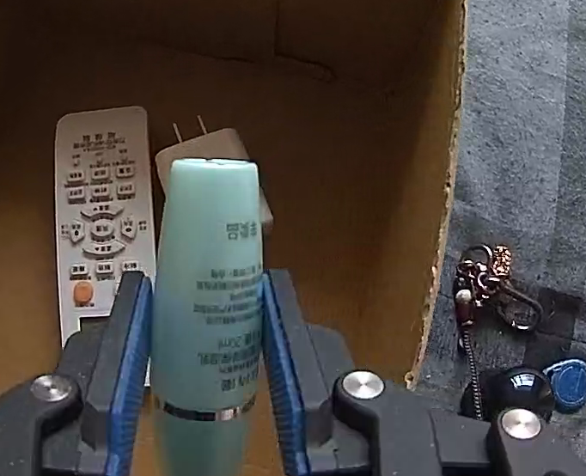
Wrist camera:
1. Is it the case that the point at 302,255 is closer to the camera than the teal plastic bottle at 208,293?
No
2. Work out whether the point at 454,127 or the point at 357,216 is the more distant one.
The point at 357,216
3. how far away is the point at 41,52 from the camera in this shot
A rough figure will do. Spell it out.
Twenty-six centimetres
